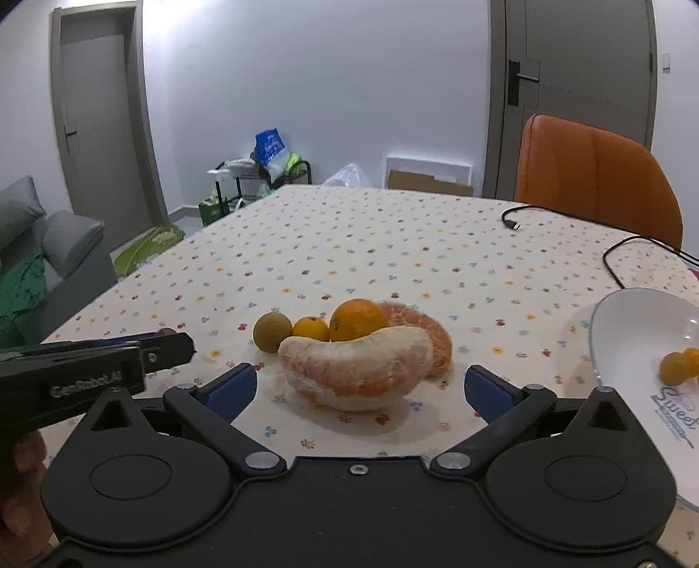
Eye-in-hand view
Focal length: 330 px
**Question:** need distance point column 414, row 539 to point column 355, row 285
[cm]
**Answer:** 25.3 cm

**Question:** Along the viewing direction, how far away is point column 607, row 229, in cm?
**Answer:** 39.9 cm

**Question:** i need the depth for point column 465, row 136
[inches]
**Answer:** 57.5 in

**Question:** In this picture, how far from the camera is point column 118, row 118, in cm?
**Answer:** 179.4 cm

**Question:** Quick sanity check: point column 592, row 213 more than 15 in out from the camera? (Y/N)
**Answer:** Y

